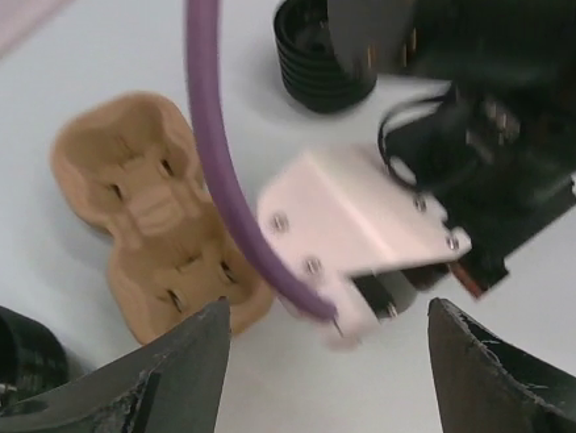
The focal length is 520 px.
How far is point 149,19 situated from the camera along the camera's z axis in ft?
1.802

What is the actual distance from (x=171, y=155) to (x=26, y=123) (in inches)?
6.82

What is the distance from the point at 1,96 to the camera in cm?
52.0

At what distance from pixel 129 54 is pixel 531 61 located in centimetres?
45.9

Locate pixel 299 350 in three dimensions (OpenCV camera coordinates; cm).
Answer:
(0.9, 10.3, 39.0)

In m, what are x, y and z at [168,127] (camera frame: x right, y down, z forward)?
(-0.091, -0.069, 0.414)

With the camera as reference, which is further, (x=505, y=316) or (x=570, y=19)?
(x=505, y=316)

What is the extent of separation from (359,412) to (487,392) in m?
0.299

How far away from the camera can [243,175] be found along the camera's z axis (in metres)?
0.461

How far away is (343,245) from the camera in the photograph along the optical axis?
175mm

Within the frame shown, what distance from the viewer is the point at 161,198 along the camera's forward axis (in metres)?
0.384

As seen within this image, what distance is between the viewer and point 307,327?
0.397 meters

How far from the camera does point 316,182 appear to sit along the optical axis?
0.184m

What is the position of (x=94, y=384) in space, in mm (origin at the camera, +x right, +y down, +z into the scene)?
(-33, 29, 89)

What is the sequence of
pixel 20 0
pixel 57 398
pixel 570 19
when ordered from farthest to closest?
1. pixel 20 0
2. pixel 570 19
3. pixel 57 398

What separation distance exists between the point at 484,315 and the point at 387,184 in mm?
237

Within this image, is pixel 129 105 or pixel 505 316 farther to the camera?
pixel 129 105

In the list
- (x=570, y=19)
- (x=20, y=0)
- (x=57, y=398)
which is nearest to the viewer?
(x=57, y=398)

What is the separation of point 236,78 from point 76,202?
7.80 inches

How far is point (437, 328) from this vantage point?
0.135 meters

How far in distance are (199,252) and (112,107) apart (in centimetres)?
13.3

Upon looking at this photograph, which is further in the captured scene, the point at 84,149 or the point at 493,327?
the point at 84,149

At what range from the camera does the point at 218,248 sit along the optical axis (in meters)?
0.404
